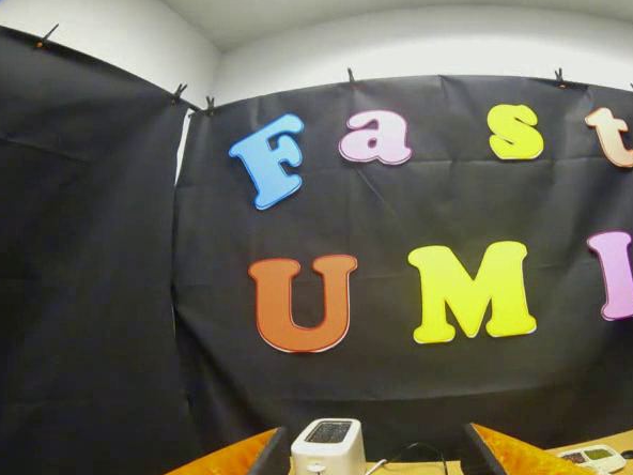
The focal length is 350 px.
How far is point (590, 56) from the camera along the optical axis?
1.09 meters

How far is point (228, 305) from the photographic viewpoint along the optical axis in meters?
0.97

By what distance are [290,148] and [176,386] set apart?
925 mm

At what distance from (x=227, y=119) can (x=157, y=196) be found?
448 millimetres

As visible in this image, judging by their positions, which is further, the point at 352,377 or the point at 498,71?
the point at 498,71

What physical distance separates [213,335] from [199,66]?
6.920 ft

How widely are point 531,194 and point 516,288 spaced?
345mm

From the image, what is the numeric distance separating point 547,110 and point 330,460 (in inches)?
55.11

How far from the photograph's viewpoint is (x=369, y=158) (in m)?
1.05

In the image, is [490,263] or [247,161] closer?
[490,263]

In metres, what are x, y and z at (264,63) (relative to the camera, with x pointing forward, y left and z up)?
(2.047, 0.408, 1.350)

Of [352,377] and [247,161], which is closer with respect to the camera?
[352,377]

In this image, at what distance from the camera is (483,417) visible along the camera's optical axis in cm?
69.9

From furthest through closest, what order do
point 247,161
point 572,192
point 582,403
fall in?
point 247,161, point 572,192, point 582,403

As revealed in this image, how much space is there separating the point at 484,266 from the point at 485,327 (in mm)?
193

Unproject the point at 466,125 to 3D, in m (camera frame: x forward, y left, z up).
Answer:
(1.014, -0.478, 0.444)

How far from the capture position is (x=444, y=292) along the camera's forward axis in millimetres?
862

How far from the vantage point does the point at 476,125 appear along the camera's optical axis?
1007 millimetres

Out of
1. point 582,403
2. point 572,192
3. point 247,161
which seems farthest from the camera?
point 247,161

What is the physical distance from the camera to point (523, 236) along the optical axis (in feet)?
2.79

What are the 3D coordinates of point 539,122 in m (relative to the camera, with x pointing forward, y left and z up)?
(0.973, -0.759, 0.506)

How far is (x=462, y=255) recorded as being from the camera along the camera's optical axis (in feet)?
2.91

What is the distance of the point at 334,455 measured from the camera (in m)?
0.51
